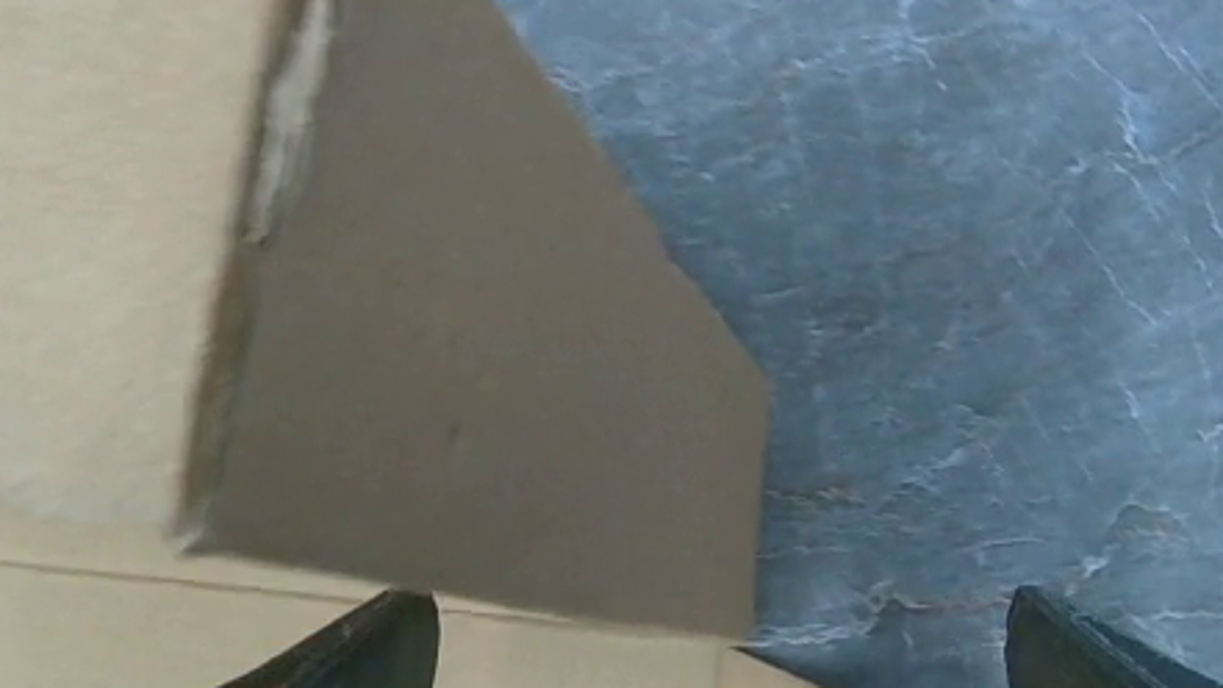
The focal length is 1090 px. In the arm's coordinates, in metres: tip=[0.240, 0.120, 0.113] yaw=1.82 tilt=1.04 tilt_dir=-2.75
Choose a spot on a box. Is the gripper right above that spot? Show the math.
Box: pixel (248, 256)
Going straight down, the gripper lands at: (829, 619)
Error right in the image ≈ -0.018 m
Error up in the image ≈ 0.026 m
Image right, in the arm's axes = (cos(yaw), sin(yaw)) = (cos(1.82), sin(1.82)) = (-0.247, 0.969)
Image up, in the arm's axes = (-sin(yaw), cos(yaw)) = (-0.969, -0.247)
Move = error right × image right + error up × image up = -0.018 × (-0.247, 0.969) + 0.026 × (-0.969, -0.247) = (-0.021, -0.024) m
Target = tip + move = (0.240, 0.120) + (-0.021, -0.024) = (0.219, 0.096) m
Distance to move = √((-0.021)² + (-0.024)²) = 0.032 m
Lined up (within 0.02 m)? 0.032 ≥ 0.02, so no
